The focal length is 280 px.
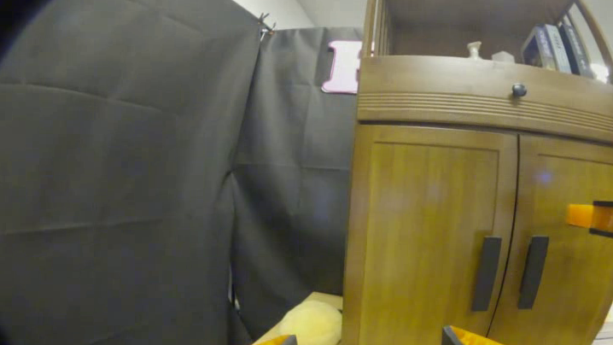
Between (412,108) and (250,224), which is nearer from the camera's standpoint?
(412,108)

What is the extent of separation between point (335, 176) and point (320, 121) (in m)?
0.283

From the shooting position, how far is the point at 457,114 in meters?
0.424

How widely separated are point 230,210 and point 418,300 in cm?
90.9

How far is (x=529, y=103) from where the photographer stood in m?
0.361

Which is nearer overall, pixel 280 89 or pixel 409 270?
pixel 409 270

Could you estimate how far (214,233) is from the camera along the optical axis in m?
1.061

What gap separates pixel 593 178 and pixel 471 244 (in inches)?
11.79

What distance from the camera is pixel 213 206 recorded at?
1073 mm

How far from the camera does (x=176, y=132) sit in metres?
0.922

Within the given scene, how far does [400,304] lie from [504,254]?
220mm

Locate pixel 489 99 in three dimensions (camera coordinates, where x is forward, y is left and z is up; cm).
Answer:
(40.0, -32.1, 16.4)

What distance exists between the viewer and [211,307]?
3.232 ft

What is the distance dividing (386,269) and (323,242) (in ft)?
2.115

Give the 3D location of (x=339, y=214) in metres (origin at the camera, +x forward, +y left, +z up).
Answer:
(1.061, -0.128, -0.189)

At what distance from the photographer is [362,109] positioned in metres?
0.493

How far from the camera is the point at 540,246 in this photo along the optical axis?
12.21 inches

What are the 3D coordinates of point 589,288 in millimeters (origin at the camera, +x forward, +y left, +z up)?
(260, -536, -244)

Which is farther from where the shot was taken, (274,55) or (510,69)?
(274,55)

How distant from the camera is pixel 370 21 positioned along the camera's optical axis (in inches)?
20.54

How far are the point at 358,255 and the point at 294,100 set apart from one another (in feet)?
3.099
